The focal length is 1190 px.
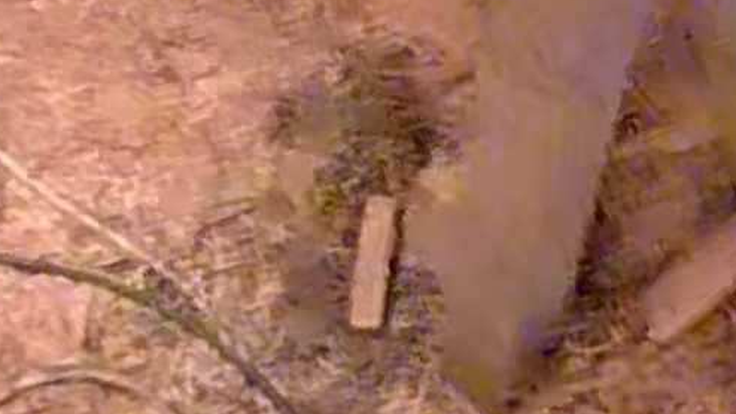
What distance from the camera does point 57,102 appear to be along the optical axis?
41.56 inches

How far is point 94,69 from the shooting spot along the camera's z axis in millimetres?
1084

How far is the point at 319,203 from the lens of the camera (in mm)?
947

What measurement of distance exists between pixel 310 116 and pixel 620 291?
0.345m

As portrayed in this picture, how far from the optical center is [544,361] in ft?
2.631

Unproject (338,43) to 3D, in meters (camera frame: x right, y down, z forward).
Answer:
(-0.026, -0.149, 1.078)

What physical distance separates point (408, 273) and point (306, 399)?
121 mm

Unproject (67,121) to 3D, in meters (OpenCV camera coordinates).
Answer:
(-0.259, -0.075, 1.039)

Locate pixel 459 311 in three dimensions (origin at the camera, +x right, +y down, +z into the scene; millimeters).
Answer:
(67, 76, 872)

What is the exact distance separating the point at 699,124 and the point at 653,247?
0.086 metres

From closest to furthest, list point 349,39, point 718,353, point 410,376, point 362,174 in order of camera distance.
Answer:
point 718,353, point 410,376, point 362,174, point 349,39

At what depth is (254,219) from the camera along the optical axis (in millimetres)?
947

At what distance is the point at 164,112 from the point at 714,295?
0.516 meters

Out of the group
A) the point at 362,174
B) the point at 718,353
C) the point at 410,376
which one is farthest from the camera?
the point at 362,174

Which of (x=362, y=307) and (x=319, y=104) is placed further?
(x=319, y=104)

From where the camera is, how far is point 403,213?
928mm

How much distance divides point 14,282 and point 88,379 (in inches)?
4.21

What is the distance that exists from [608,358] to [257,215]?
316 millimetres

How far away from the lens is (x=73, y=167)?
1002 millimetres

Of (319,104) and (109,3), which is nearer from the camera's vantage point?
(319,104)

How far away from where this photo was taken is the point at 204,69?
1.076 m

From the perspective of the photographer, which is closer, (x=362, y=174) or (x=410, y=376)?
(x=410, y=376)

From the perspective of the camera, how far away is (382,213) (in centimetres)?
93.2
